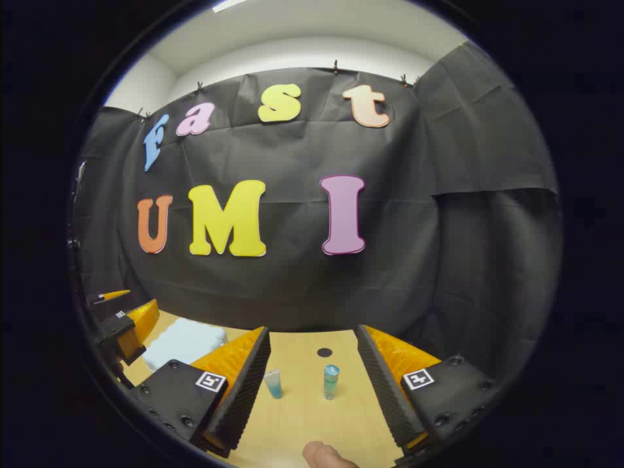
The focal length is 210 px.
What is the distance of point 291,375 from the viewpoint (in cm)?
53.1

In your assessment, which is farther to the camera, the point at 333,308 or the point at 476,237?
the point at 333,308

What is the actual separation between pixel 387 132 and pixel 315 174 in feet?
1.24

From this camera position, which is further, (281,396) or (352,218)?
(352,218)

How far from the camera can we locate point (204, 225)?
31.01 inches

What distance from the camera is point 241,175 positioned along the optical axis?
788 mm

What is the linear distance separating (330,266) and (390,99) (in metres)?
0.93

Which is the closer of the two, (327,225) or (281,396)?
(281,396)

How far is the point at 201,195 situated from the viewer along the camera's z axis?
0.78 m

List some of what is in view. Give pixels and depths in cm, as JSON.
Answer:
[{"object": "black cloth wall", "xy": [450, 247], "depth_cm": 75.8}, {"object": "blue-capped bottle", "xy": [331, 380], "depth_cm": 37.3}, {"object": "small tube", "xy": [273, 383], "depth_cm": 38.1}]

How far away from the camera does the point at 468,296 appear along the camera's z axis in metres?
0.62

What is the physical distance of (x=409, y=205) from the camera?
79.9 centimetres

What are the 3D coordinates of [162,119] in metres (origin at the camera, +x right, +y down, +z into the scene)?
(-0.833, -0.767, 0.806)

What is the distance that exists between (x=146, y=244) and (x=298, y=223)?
2.583 feet

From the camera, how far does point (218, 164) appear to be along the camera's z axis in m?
0.79

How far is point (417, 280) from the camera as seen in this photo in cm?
79.8

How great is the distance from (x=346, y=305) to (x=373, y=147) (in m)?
0.73

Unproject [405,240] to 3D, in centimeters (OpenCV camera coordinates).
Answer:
(38.0, 2.4, 80.5)
